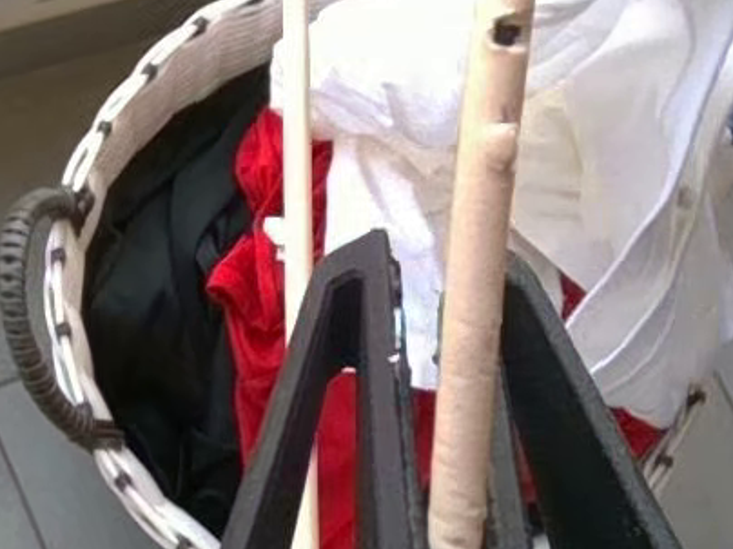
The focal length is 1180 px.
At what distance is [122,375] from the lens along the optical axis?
2.167 ft

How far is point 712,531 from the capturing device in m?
1.06

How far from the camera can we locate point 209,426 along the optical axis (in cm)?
64.0

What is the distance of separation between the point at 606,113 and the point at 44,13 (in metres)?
0.58

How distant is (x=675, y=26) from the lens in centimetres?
42.2

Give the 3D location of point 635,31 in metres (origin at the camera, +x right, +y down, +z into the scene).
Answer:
(0.096, -0.087, 0.430)

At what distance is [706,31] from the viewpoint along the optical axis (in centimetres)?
41.6

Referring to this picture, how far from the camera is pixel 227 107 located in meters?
0.72

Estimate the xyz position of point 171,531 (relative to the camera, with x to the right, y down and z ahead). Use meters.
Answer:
(-0.098, 0.129, 0.580)

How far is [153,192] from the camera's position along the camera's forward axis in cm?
68.2

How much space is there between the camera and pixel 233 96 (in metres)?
0.72

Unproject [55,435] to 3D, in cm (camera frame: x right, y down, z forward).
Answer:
(-24.1, 12.5, 89.6)

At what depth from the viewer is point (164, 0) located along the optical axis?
0.96 m
